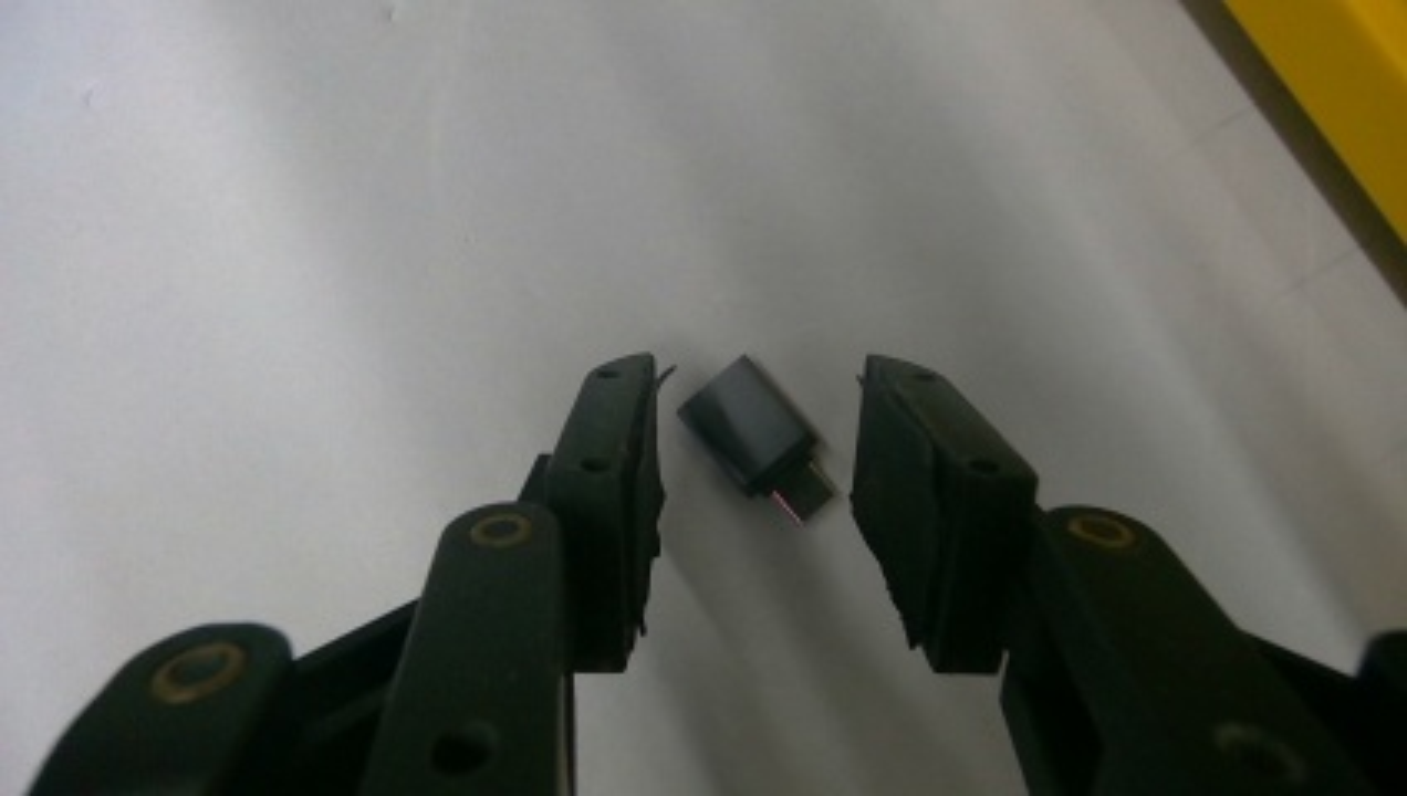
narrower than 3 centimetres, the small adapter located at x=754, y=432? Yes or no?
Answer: Yes
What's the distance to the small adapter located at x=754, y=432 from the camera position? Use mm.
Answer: Roughly 114 millimetres.
